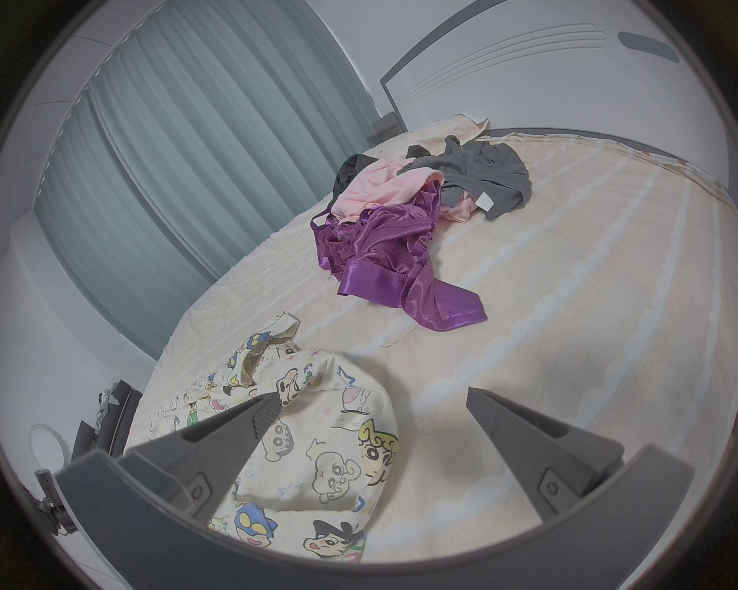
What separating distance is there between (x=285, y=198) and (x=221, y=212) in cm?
48.6

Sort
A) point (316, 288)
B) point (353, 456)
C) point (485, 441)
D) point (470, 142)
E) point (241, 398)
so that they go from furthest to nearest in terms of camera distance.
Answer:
point (470, 142) → point (316, 288) → point (241, 398) → point (353, 456) → point (485, 441)

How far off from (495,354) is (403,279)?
12.3 centimetres

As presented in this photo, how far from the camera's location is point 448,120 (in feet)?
1.834

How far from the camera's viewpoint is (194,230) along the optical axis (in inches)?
45.25

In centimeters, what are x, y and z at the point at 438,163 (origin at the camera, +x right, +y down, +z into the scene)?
(11.9, -22.2, 28.7)

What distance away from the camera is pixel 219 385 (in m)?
0.242

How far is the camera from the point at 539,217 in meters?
0.194

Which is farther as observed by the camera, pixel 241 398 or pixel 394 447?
pixel 241 398

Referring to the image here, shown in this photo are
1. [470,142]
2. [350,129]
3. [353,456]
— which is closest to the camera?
[353,456]

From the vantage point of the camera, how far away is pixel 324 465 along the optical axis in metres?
0.129

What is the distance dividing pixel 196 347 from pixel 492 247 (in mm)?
758

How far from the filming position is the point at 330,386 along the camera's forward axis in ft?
0.586

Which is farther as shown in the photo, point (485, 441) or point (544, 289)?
point (544, 289)

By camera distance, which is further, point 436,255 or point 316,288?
point 316,288

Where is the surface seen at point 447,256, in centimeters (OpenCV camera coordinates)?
(9.8, -4.8, 23.3)

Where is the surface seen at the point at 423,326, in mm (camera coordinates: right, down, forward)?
(52, 29, 182)

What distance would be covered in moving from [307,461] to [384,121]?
63.27 inches

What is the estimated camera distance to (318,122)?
1077 mm

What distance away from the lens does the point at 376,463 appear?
4.10 inches

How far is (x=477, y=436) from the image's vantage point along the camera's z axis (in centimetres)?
10.1

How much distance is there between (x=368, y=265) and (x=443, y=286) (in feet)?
0.265

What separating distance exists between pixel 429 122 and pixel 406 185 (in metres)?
0.881
